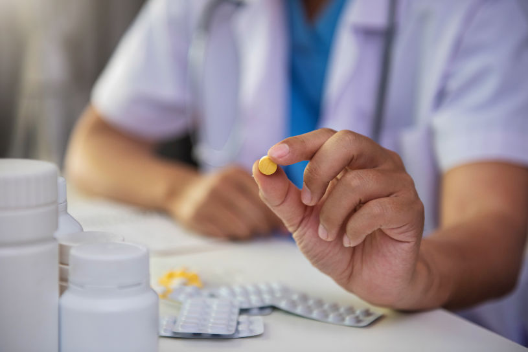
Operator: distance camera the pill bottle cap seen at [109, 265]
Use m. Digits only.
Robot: 0.410
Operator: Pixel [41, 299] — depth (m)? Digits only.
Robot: 0.413
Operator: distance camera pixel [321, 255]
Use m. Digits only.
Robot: 0.535
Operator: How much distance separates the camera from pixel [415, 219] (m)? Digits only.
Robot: 0.506
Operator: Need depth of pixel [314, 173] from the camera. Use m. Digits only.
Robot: 0.491
